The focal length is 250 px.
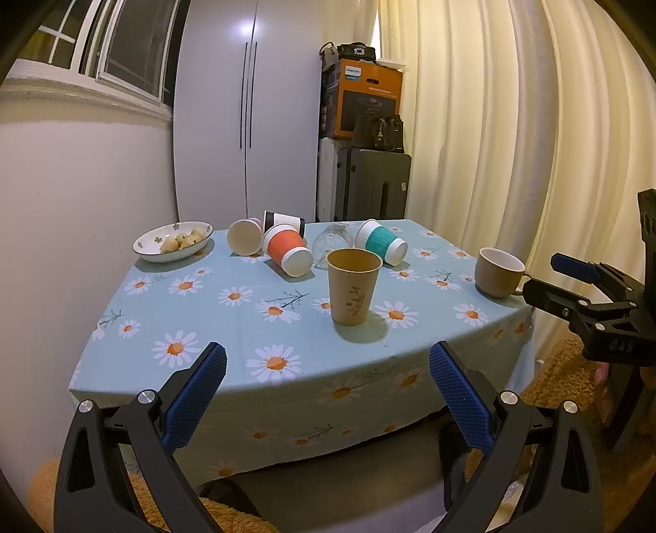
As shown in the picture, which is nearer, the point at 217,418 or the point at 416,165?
the point at 217,418

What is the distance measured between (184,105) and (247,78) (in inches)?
17.78

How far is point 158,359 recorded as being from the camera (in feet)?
0.805

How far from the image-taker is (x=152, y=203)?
1101mm

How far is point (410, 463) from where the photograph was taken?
486 millimetres

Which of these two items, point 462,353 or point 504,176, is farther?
point 504,176

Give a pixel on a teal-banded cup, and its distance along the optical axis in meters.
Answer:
[381,242], 0.486 meters

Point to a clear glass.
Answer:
(333,242)

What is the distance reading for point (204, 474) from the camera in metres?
0.289

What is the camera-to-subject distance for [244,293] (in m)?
0.387

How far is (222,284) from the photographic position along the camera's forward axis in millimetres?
407

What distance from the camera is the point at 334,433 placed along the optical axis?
0.340 meters

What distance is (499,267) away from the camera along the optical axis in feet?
1.208

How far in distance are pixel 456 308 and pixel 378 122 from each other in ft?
4.003

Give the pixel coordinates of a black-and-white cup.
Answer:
(284,221)

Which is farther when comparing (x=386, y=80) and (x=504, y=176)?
(x=386, y=80)

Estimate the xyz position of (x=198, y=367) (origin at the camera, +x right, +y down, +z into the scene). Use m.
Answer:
(-0.048, 0.034, 0.080)

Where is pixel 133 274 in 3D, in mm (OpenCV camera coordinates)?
(-404, 1, 408)

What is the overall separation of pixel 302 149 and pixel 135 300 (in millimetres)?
1562

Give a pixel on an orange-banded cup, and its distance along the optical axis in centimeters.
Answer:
[286,250], 42.2 centimeters

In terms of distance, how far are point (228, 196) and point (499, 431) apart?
1809 mm

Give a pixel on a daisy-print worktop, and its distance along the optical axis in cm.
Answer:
[230, 295], 38.0 cm

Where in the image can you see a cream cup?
(244,237)
